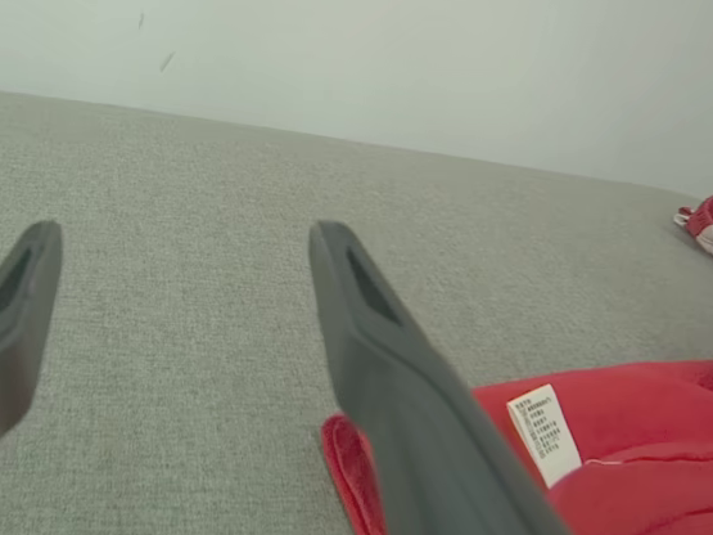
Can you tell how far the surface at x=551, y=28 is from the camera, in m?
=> Roughly 0.714 m
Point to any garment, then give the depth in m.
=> x=642, y=500, 0.289 m
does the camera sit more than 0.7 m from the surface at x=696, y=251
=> No
